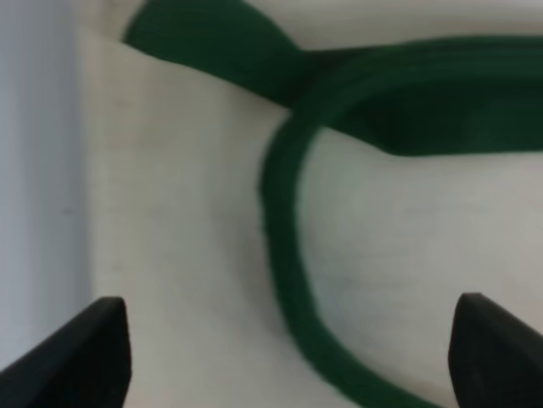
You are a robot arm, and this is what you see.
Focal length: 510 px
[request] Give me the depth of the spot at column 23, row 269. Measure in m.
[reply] Looks like 0.254 metres.
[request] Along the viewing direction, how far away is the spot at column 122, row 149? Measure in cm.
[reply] 24.4 centimetres.
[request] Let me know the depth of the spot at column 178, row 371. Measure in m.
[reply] Roughly 0.262 metres from the viewpoint.
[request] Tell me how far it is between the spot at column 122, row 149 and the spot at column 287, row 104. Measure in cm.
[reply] That's roughly 8.0 centimetres.
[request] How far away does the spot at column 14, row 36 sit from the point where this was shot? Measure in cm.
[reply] Its depth is about 23.4 centimetres.
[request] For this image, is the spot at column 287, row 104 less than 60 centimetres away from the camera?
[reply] yes
